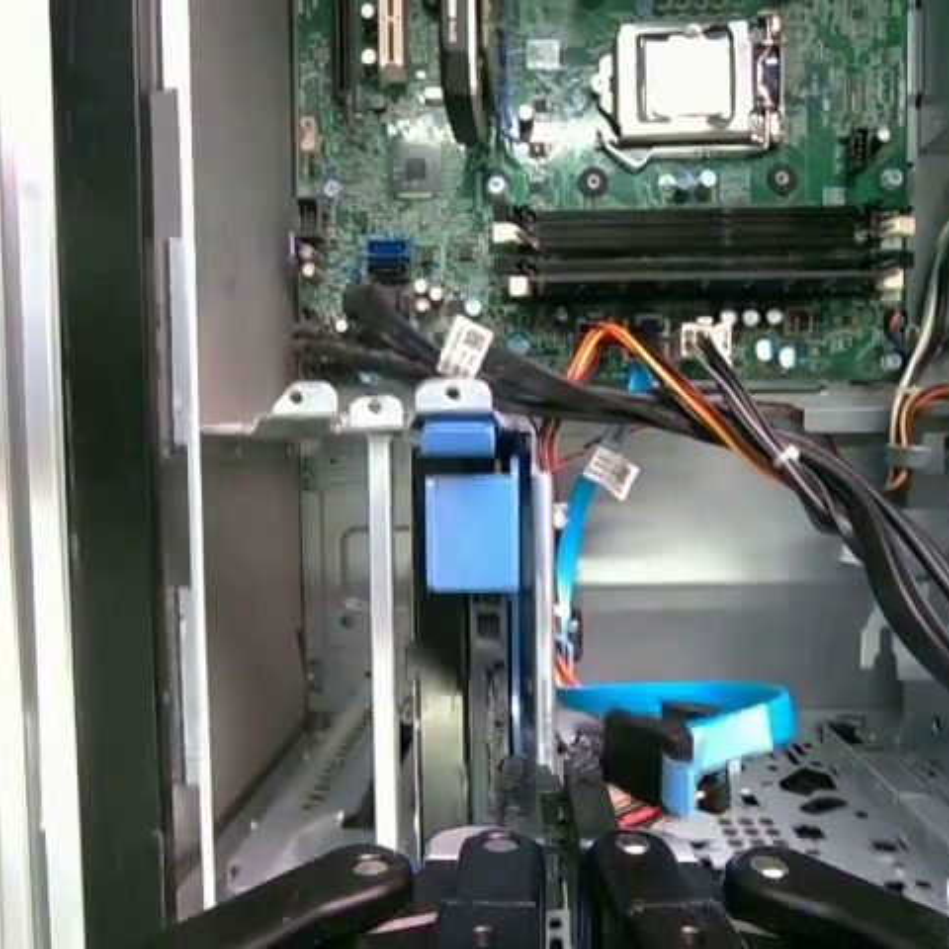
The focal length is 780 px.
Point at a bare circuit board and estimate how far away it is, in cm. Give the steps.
Position in the image: (410, 206)
Edges: (297, 190), (906, 190)
Size in the image = 906 − 297 = 609 px
True size ≈ 24.3 cm
Distance = focal length × true size ÷ size in the image = 780 × 24.3 ÷ 609 = 31.1 cm
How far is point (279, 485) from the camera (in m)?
0.30
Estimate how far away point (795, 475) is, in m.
0.26
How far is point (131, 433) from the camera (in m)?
0.16
